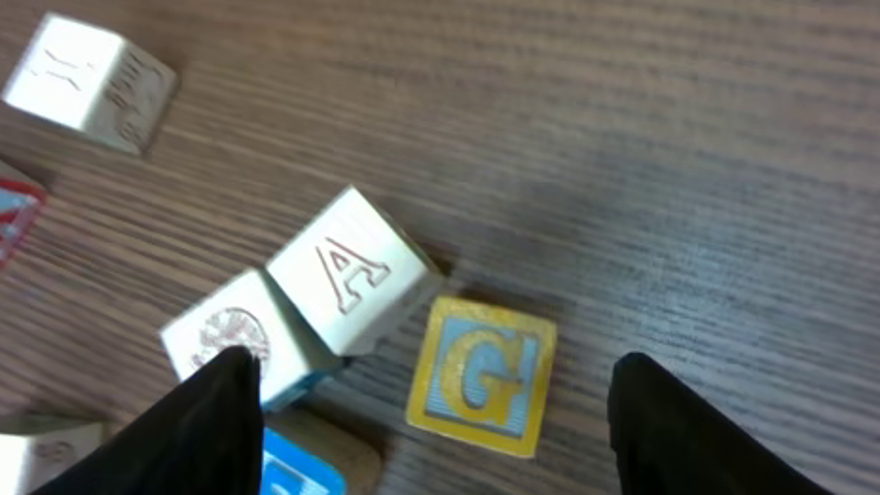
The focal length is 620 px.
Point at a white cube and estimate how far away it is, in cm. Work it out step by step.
Pixel: (90, 84)
Opposite edges: (74, 127), (112, 32)
Apparent size = sqrt((112 - 74)**2 + (127 - 32)**2) = 102 px
Actual size ~ 3.0 cm
Distance from the camera = focal length * actual size / apparent size = 620 * 3.0 / 102 = 18.2 cm
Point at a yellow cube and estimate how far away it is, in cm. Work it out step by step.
Pixel: (478, 397)
Opposite edges: (468, 440), (500, 307)
Apparent size = sqrt((500 - 468)**2 + (440 - 307)**2) = 137 px
Actual size ~ 2.9 cm
Distance from the camera = focal length * actual size / apparent size = 620 * 2.9 / 137 = 13.1 cm
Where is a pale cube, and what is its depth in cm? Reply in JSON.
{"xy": [247, 317], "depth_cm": 15.1}
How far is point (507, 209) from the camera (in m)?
0.180
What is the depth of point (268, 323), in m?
0.150
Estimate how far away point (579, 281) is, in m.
0.170
